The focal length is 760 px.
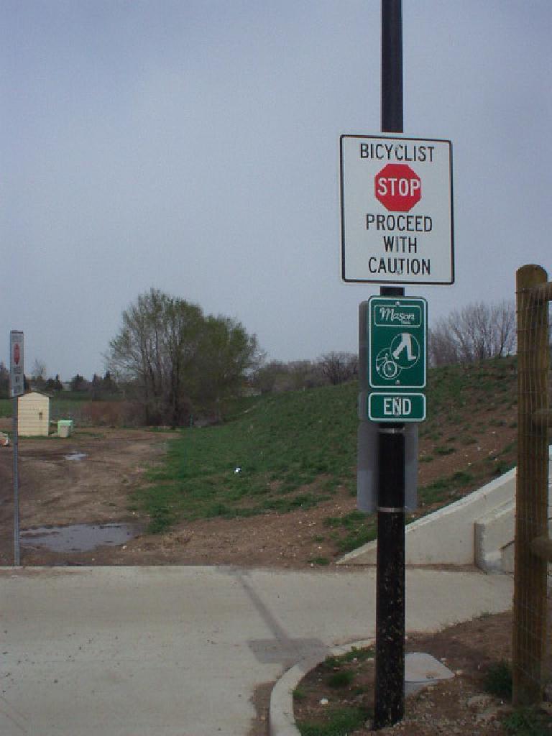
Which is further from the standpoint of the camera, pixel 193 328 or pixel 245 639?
pixel 193 328

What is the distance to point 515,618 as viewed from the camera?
4.41 m

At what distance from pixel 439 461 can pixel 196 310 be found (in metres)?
47.7

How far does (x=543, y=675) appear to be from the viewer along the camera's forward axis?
421 cm

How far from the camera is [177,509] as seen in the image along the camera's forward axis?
43.7 feet

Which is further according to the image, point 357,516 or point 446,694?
point 357,516

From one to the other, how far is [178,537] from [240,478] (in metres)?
7.24

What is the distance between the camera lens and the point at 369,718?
4348 mm

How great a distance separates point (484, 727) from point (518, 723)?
7.4 inches

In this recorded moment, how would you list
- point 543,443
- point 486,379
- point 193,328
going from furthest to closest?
point 193,328
point 486,379
point 543,443

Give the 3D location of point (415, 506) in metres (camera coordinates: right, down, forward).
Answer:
(0.78, 0.77, 4.24)

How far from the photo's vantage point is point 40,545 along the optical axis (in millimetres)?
10305

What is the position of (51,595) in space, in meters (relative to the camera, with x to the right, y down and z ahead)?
(-2.08, 2.11, 7.04)

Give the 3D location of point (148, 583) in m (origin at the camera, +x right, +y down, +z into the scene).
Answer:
(-1.24, 2.11, 7.41)

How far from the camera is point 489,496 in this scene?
8148mm

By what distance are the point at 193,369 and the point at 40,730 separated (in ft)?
181

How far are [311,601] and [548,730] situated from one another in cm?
327

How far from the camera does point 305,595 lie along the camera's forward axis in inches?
280

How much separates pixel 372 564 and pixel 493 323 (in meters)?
39.2

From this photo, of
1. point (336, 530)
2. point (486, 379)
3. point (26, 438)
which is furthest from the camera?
point (26, 438)

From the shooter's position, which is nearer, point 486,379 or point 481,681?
point 481,681

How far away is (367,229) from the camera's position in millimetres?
4297

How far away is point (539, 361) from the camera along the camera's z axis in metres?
4.41
